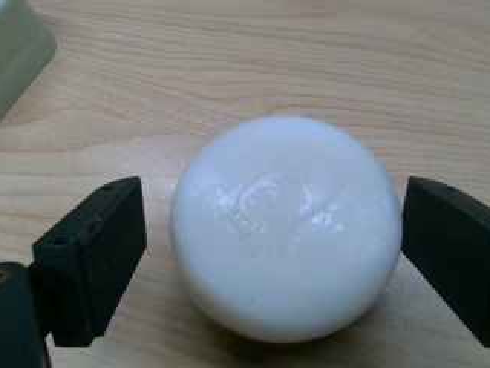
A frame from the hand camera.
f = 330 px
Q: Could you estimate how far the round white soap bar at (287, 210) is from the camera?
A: The depth is 3.4 in.
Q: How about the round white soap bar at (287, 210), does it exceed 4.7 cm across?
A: yes
